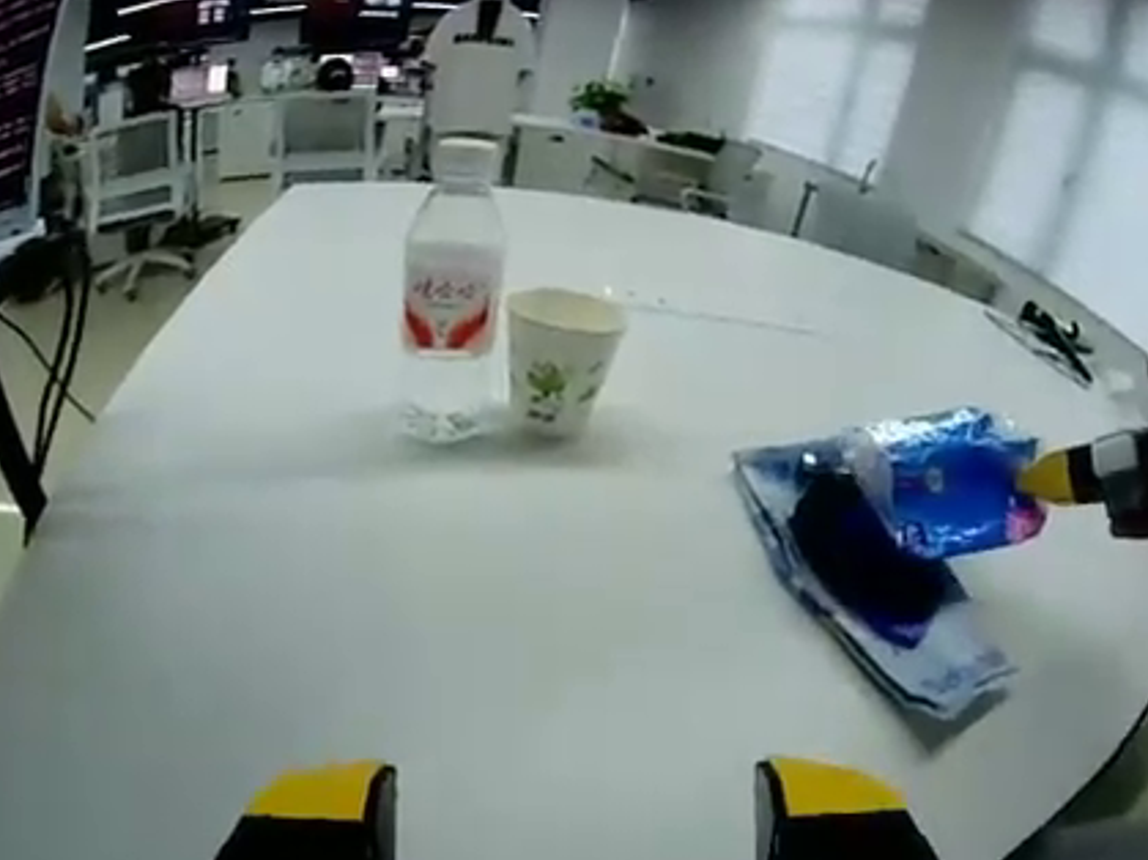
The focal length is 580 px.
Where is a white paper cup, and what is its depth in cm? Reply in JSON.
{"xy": [565, 332], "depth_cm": 31.4}
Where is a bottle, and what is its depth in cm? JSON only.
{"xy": [456, 250], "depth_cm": 27.0}
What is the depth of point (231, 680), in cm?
20.7
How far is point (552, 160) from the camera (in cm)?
273.2
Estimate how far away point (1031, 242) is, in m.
1.829
